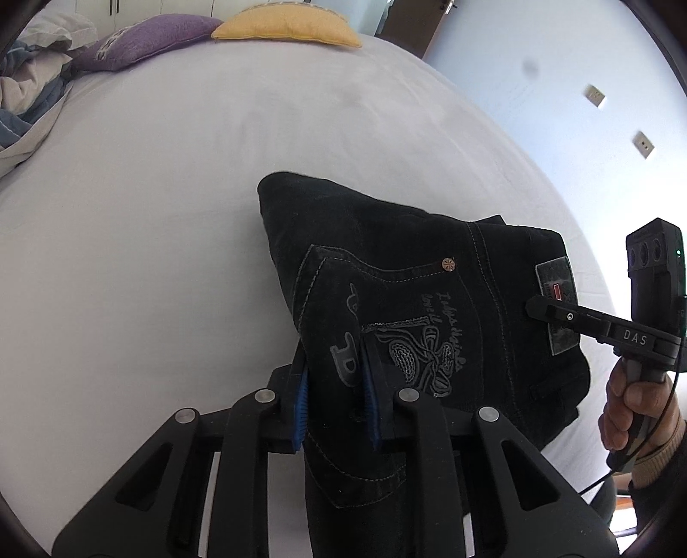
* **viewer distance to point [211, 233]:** 21.6 centimetres.
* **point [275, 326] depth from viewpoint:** 19.3 centimetres.
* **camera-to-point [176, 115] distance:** 28.8 centimetres.
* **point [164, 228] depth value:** 20.6 centimetres.
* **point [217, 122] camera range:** 29.4 centimetres.
